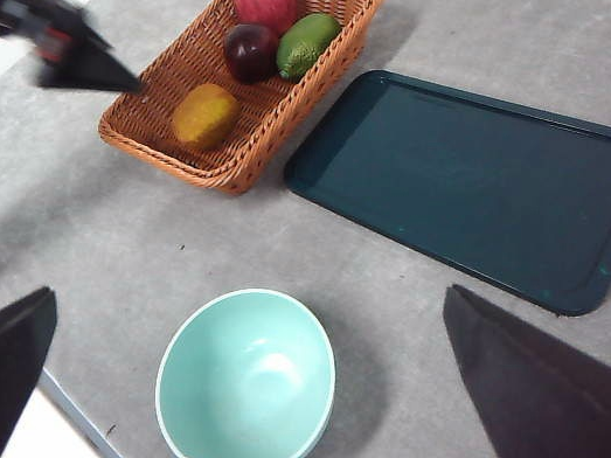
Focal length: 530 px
(1) If a sorter got both items wrong, which would it have put in the 'large' bin: the wicker basket near 136,131 or the green fruit near 306,40?
Solution: the green fruit
(2) If the camera wanted to lean toward the wicker basket near 136,131, which way would it lean, right or left?
Solution: left
